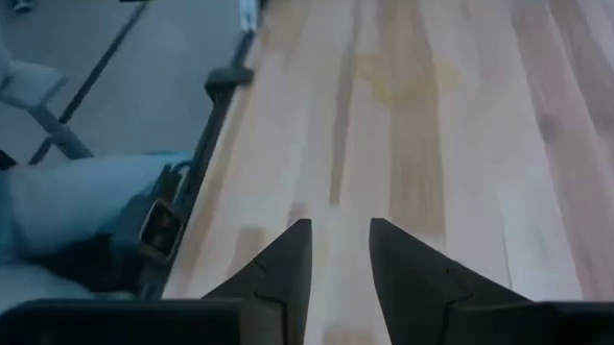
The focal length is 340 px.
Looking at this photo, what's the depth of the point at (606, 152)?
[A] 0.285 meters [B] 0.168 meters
[A]
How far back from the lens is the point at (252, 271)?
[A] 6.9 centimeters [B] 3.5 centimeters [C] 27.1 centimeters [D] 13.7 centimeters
[A]
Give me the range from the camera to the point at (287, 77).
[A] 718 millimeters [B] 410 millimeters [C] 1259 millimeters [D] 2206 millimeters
[B]
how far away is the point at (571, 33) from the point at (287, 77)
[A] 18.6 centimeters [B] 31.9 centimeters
[B]
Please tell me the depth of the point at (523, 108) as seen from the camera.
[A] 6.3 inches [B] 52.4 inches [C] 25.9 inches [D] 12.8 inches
[D]
